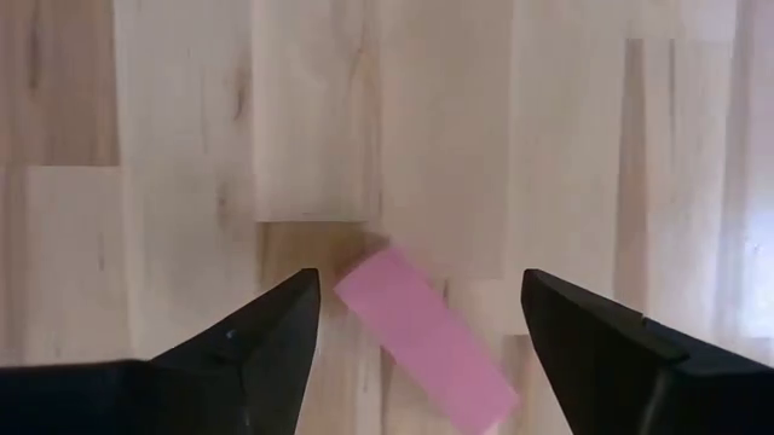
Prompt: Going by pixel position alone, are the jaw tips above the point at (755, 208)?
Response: No.

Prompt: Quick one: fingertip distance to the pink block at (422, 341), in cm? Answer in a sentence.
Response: The pink block at (422, 341) lies roughly 3.7 centimetres from the fingertips.

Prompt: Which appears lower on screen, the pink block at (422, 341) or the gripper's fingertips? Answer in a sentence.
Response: In the picture, the pink block at (422, 341) appears lower than the gripper's fingertips.

